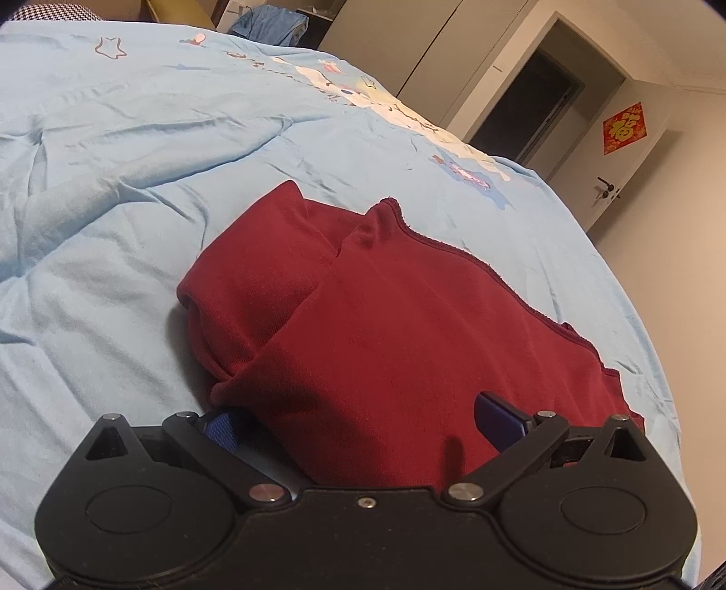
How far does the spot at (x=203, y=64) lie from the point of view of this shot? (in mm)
513 millimetres from the camera.
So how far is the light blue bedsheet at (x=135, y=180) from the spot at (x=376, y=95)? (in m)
Somewhere around 1.41 metres.
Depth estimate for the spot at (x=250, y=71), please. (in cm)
Looks like 63 centimetres.
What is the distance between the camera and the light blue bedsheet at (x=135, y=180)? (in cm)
The depth is 18 centimetres.
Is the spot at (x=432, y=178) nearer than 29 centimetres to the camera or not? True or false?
false
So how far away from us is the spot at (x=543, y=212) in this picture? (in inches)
36 inches.
